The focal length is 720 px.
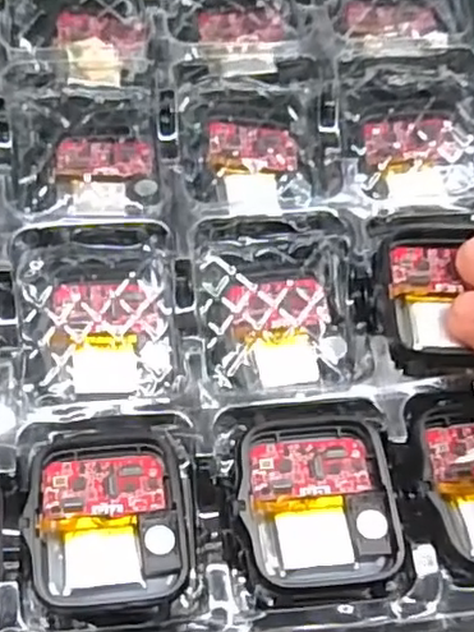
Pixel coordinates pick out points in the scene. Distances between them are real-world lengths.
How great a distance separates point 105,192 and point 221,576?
0.115m

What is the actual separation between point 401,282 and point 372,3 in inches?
4.14

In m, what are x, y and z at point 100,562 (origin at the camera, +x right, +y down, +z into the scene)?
(-0.033, 0.059, 0.166)

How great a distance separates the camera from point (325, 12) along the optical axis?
260 mm

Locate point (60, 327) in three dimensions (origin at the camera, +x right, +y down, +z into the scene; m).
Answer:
(-0.049, 0.004, 0.199)

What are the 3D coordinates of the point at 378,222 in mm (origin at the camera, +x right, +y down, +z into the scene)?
(39, -25, 218)

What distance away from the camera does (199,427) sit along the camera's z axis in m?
0.182

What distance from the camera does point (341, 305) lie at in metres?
0.214

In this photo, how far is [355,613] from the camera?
0.162m

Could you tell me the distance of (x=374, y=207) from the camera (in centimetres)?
22.0

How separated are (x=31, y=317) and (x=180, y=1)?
0.401 ft

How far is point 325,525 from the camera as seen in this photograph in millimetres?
179

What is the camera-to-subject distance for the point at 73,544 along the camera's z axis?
0.548 feet

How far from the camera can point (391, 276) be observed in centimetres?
21.4

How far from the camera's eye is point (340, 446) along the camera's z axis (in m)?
0.188
